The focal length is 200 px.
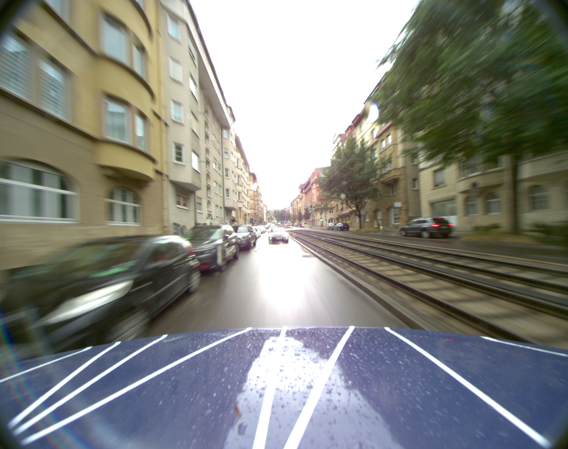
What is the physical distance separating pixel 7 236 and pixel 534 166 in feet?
77.2

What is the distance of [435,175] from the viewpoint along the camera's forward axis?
803 inches

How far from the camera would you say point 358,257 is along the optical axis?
373 inches

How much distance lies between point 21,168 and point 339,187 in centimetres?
2665

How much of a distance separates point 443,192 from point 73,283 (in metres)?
25.1

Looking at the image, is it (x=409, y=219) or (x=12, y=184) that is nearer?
(x=12, y=184)

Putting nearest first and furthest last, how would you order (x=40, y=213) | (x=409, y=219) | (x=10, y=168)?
(x=10, y=168), (x=40, y=213), (x=409, y=219)

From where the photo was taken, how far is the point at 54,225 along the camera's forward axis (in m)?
6.00

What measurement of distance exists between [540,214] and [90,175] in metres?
23.5

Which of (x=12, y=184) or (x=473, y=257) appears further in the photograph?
(x=473, y=257)

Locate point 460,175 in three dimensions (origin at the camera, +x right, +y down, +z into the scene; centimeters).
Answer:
(1547, -448, 1762)

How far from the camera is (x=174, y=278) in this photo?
383 cm

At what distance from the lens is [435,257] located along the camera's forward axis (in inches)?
348

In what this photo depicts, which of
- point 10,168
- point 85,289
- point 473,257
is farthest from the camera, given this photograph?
point 473,257

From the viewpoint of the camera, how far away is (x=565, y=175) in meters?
11.2

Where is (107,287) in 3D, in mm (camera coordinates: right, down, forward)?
(-2282, 781, 2555)

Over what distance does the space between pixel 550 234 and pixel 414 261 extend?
7.10m

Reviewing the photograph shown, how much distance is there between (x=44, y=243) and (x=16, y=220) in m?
0.80

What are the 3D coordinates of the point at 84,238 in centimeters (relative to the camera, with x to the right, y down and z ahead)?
(-680, 39, 675)

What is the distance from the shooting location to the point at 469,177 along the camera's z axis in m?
16.2

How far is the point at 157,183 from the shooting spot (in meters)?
11.2

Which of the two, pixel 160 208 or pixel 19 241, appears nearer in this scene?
pixel 19 241

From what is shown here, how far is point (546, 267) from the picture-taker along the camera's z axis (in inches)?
231
